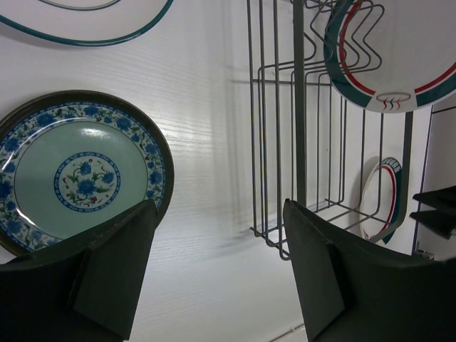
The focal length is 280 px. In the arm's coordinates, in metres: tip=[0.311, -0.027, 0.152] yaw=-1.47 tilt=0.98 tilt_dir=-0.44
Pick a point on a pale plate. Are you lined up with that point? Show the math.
Pale plate: at (412, 37)
Where the gripper would land, going straight down: (129, 182)
Gap right in the picture ≈ 0.323 m
Gap up in the picture ≈ 0.170 m
Picture right, in the arm's axes = (cos(yaw), sin(yaw)) = (cos(-1.47), sin(-1.47)) = (0.101, -0.995)
Picture up, in the arm's axes = (-sin(yaw), cos(yaw)) = (0.995, 0.101)
Move = gap right · picture right + gap up · picture up = 0.323 · (0.101, -0.995) + 0.170 · (0.995, 0.101) = (0.202, -0.304) m
Goal = tip + move = (0.311, -0.027) + (0.202, -0.304) = (0.513, -0.331) m
Distance to move = √(0.202² + (-0.304)²) = 0.365 m
Lined up (within 0.02 m)? 0.365 ≥ 0.02, so no
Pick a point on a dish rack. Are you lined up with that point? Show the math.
Dish rack: at (315, 142)
Where the gripper would land, going straight down: (129, 182)
Gap right in the picture ≈ 0.293 m
Gap up in the picture ≈ 0.040 m
Picture right, in the arm's axes = (cos(yaw), sin(yaw)) = (cos(-1.47), sin(-1.47)) = (0.101, -0.995)
Picture up, in the arm's axes = (-sin(yaw), cos(yaw)) = (0.995, 0.101)
Move = gap right · picture right + gap up · picture up = 0.293 · (0.101, -0.995) + 0.040 · (0.995, 0.101) = (0.069, -0.287) m
Goal = tip + move = (0.311, -0.027) + (0.069, -0.287) = (0.380, -0.314) m
Distance to move = √(0.069² + (-0.287)²) = 0.295 m
Lined up (within 0.02 m)? 0.295 ≥ 0.02, so no
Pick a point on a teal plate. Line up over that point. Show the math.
Teal plate: at (84, 156)
Where the gripper would land, going straight down: (129, 182)
Gap right in the picture ≈ -0.039 m
Gap up in the picture ≈ 0.026 m
Picture right, in the arm's axes = (cos(yaw), sin(yaw)) = (cos(-1.47), sin(-1.47)) = (0.101, -0.995)
Picture up, in the arm's axes = (-sin(yaw), cos(yaw)) = (0.995, 0.101)
Move = gap right · picture right + gap up · picture up = -0.039 · (0.101, -0.995) + 0.026 · (0.995, 0.101) = (0.022, 0.041) m
Goal = tip + move = (0.311, -0.027) + (0.022, 0.041) = (0.333, 0.014) m
Distance to move = √(0.022² + 0.041²) = 0.047 m
Lined up already (within 0.02 m)? 0.047 ≥ 0.02, so no
